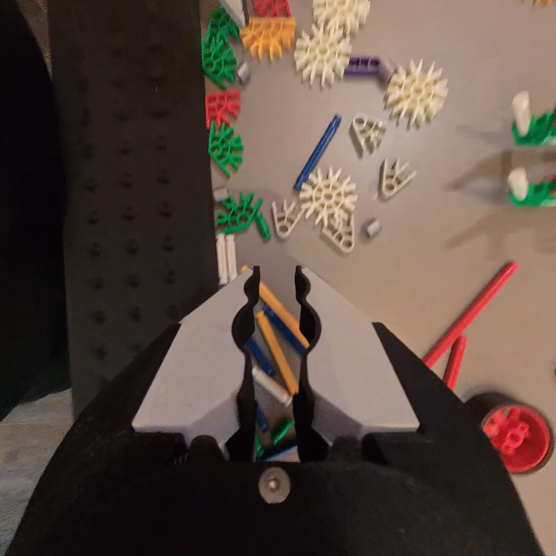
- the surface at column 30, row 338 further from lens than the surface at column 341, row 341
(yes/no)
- Yes
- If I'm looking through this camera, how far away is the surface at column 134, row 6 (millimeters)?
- Roughly 189 millimetres
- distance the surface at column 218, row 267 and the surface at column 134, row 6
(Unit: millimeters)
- Roughly 176 millimetres
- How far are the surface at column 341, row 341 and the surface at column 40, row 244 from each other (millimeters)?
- Roughly 185 millimetres
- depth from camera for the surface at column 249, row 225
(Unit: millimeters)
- Roughly 190 millimetres
